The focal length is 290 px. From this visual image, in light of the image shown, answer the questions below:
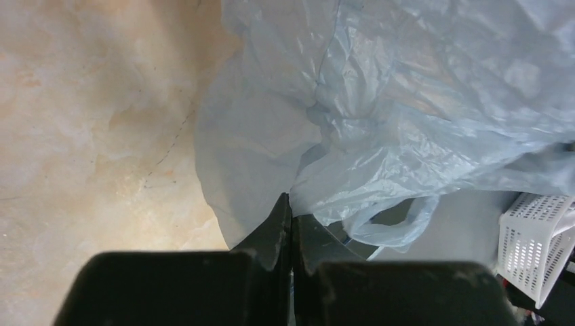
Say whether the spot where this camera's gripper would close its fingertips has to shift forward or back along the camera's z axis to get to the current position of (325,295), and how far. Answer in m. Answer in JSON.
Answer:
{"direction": "back", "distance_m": 0.116}

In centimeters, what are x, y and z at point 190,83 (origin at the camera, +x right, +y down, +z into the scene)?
(-7.7, -5.9, 21.9)

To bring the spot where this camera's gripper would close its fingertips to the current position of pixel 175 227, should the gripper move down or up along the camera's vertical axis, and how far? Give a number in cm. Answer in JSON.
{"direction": "down", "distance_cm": 3.3}

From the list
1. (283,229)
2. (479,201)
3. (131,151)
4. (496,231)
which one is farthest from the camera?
(496,231)

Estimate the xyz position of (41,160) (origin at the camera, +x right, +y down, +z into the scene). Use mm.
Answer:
(-154, -1, 177)

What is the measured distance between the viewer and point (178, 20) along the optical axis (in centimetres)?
20.5

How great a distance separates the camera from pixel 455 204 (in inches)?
21.31

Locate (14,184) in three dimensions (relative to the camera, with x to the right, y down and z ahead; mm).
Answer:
(-166, 13, 173)

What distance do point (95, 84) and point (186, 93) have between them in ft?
0.188

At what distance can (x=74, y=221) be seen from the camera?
19.6 cm

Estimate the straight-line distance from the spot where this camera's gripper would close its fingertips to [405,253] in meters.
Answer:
0.386

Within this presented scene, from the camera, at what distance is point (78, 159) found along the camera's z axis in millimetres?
189

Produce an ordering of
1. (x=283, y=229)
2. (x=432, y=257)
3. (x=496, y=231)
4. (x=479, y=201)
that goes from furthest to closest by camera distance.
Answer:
1. (x=496, y=231)
2. (x=479, y=201)
3. (x=432, y=257)
4. (x=283, y=229)

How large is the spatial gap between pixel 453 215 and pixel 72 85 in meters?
0.590

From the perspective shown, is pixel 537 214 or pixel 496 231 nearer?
pixel 537 214

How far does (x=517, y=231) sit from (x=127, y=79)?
0.839m

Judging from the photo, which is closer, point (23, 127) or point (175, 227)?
point (23, 127)

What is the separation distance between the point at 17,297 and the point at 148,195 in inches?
3.85

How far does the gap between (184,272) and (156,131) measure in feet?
0.669

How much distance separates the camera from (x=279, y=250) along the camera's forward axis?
0.262 ft

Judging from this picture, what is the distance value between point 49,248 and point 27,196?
38 mm

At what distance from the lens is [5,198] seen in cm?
17.2

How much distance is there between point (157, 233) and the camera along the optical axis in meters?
0.231

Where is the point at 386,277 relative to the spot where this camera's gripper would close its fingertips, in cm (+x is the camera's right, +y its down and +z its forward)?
(1.0, -0.7, -11.7)

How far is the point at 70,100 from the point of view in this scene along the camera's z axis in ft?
0.588

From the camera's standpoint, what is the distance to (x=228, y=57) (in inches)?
9.14

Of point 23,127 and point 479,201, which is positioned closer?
point 23,127
